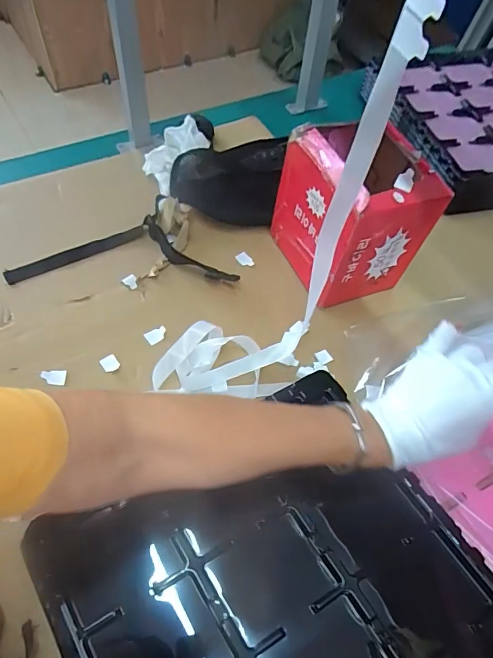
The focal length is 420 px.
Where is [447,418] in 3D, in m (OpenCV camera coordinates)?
(0.155, 0.075, 0.325)

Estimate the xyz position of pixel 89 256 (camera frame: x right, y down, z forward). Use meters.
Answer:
(-0.211, -0.086, 0.586)

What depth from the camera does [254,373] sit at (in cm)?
47.9

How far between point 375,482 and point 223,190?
0.475 metres

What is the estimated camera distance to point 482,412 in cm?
31.9

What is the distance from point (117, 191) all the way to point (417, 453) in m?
0.545

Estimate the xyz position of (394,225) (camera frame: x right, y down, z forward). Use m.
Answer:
(0.158, -0.100, 0.492)

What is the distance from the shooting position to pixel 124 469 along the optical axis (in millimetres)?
256

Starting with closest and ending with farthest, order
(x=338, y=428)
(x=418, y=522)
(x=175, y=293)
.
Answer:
(x=338, y=428) → (x=418, y=522) → (x=175, y=293)

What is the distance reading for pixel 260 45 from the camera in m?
2.508

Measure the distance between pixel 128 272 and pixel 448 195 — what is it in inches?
14.97

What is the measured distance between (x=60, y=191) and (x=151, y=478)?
524mm

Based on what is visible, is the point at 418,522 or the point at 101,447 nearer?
the point at 101,447

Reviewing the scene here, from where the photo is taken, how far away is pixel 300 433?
0.307 metres

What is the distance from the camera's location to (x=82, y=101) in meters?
2.281

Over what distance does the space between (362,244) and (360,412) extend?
0.693 ft

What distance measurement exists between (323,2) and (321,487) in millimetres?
723

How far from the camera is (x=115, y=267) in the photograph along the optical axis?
57.6cm

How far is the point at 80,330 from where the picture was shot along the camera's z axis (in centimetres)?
51.1

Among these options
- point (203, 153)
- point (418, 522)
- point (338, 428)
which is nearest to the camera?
point (338, 428)

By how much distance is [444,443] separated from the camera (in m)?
0.324

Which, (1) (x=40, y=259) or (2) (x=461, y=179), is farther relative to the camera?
(2) (x=461, y=179)

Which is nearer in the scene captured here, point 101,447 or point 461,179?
point 101,447
